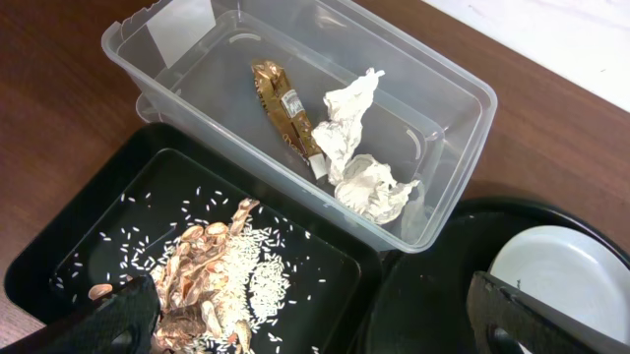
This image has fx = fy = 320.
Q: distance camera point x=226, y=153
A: 30.5 cm from the camera.
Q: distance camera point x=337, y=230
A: 31.4 cm from the camera.
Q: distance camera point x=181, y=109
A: 26.8 cm from the camera.
